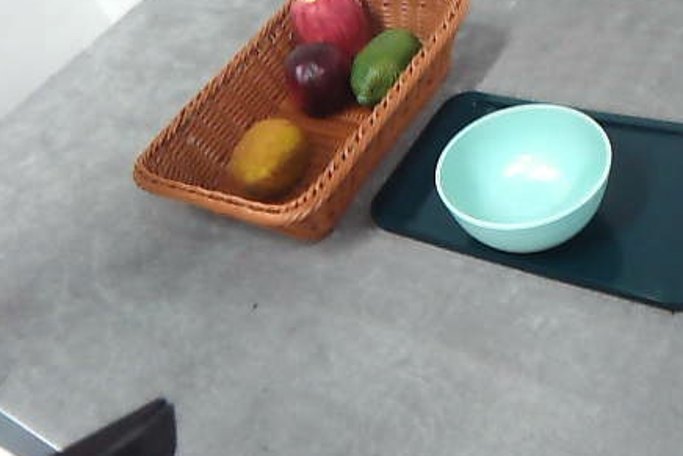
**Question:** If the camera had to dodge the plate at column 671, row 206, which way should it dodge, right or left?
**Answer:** left

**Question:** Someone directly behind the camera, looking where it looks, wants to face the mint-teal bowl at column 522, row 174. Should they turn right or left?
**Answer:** right

